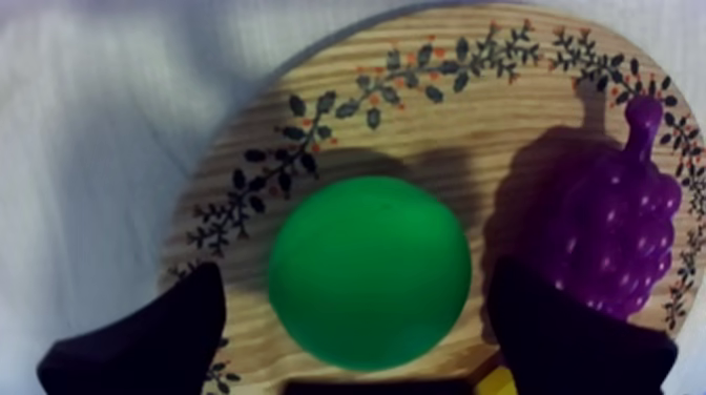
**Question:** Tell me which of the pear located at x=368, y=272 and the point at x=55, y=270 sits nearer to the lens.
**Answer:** The pear located at x=368, y=272.

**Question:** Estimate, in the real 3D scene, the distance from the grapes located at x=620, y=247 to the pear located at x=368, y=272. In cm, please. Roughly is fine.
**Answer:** 10 centimetres.

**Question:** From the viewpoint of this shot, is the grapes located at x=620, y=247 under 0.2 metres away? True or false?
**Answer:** True.

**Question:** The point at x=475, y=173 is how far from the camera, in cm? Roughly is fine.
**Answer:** 16 centimetres.

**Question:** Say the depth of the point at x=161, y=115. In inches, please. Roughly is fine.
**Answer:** 6 inches.

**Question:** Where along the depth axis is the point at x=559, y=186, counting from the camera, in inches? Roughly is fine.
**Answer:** 6 inches.

